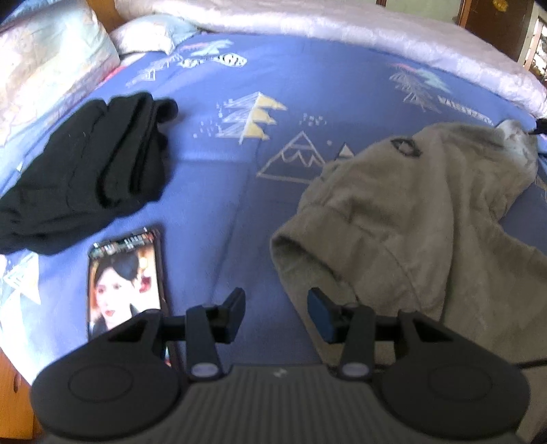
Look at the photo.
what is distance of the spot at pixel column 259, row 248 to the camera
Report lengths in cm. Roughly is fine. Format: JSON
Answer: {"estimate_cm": 21}
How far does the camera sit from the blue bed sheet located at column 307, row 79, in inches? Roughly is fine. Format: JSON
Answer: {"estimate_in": 16}
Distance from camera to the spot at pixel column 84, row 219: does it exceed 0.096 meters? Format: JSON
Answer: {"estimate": true}
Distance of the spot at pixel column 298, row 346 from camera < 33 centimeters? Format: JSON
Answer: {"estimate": true}
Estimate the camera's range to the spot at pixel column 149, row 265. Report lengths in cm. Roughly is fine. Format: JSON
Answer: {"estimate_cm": 19}
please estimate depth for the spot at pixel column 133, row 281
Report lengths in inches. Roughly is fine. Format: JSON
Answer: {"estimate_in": 7}
